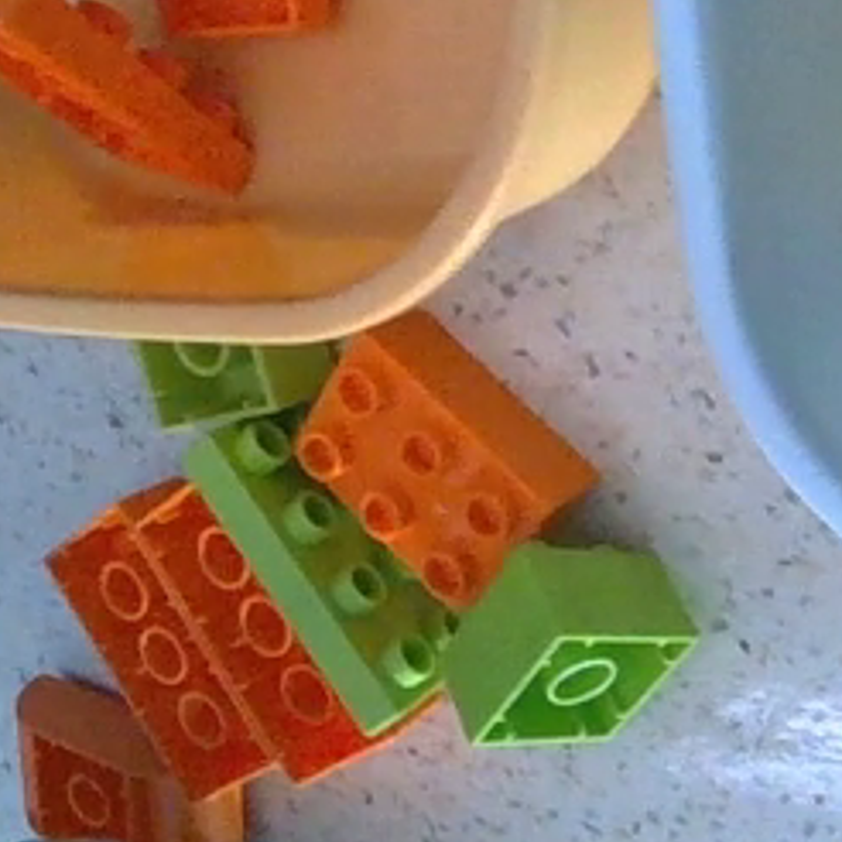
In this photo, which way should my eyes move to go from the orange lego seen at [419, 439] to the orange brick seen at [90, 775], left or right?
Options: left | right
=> left
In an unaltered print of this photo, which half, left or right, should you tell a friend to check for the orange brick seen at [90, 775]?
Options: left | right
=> left
